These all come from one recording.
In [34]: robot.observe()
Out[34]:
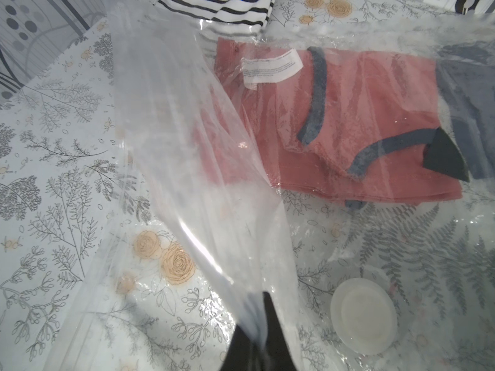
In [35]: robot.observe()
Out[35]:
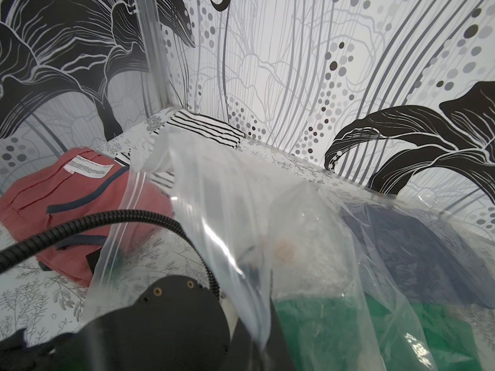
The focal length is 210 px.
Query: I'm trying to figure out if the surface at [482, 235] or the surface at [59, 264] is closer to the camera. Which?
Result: The surface at [59, 264]
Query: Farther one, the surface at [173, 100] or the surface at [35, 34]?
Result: The surface at [173, 100]
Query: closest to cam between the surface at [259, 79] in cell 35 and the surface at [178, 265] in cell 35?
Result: The surface at [178, 265] in cell 35
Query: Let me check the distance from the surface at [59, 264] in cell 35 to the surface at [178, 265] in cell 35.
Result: 16.0 cm
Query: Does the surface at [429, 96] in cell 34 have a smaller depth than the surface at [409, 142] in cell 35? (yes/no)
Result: Yes
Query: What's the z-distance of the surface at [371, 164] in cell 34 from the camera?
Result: 21.1 cm
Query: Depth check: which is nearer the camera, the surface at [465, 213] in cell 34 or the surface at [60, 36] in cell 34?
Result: The surface at [465, 213] in cell 34
